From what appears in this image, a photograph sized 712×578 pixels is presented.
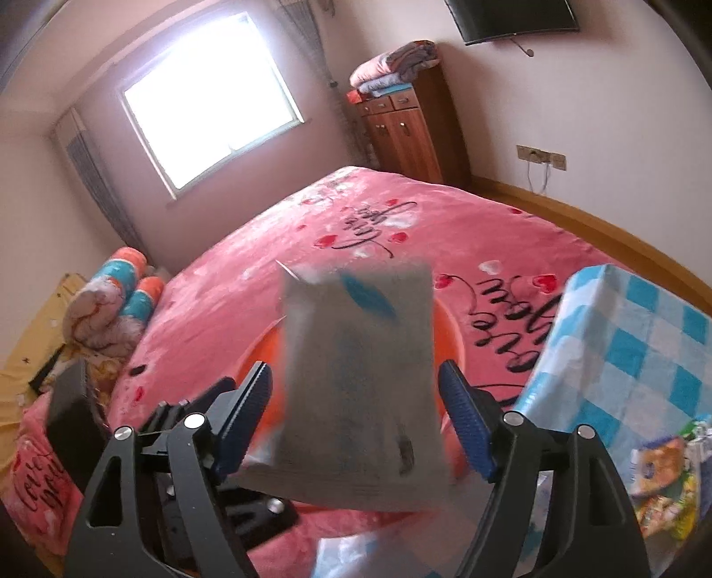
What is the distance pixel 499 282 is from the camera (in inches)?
19.85

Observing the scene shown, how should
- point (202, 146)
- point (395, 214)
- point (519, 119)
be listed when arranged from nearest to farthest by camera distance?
point (395, 214) < point (519, 119) < point (202, 146)

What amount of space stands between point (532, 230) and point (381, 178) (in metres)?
0.799

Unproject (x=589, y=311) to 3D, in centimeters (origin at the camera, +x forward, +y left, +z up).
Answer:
(25.9, -29.8, -2.3)

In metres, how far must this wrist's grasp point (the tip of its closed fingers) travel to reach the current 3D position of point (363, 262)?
0.621

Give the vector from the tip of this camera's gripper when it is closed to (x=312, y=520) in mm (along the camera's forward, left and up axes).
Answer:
(179, 71, -309)

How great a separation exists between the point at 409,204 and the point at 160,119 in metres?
2.532

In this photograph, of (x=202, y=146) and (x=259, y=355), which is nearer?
(x=259, y=355)

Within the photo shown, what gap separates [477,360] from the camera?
419 mm

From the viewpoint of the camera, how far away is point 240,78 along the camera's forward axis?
1793 millimetres

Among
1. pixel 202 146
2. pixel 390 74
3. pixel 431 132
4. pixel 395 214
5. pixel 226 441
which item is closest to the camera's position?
pixel 226 441

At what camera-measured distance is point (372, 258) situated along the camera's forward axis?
0.733 meters

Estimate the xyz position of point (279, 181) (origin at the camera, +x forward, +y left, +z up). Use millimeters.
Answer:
(2375, 743, 1075)

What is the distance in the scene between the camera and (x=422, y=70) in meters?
1.310

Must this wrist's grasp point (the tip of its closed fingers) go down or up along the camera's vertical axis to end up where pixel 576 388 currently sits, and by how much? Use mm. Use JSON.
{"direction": "down", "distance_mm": 66}

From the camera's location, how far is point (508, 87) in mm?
1044

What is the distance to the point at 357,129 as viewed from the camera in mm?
2325

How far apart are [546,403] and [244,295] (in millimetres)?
894

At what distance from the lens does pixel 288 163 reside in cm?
232.8

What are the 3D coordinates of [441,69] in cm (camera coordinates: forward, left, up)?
(133.2, -57.0, 153.2)

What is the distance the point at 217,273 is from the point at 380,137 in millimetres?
1798

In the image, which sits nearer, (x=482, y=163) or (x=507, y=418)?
(x=507, y=418)

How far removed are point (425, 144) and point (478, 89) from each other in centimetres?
57.8

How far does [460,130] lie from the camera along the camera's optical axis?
5.369ft

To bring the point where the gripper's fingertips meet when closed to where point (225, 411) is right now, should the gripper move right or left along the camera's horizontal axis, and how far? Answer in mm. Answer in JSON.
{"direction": "left", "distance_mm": 45}

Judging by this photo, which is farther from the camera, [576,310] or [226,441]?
[576,310]

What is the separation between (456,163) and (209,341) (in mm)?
1924
